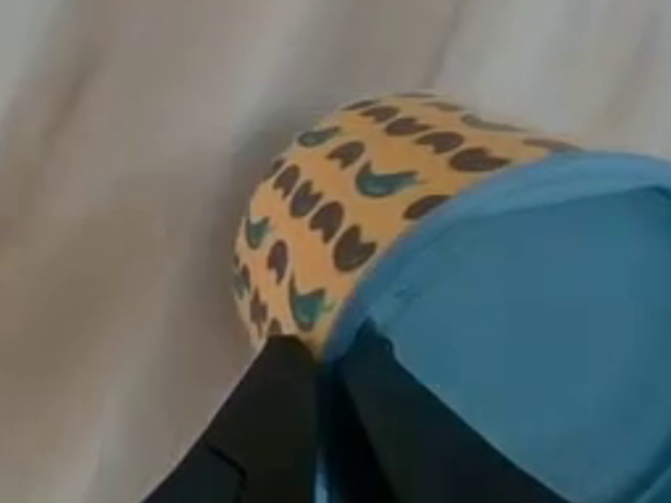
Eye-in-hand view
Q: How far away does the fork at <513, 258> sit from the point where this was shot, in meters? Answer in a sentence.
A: This image doesn't seem to have a fork in it.
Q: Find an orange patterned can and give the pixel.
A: <422, 227>
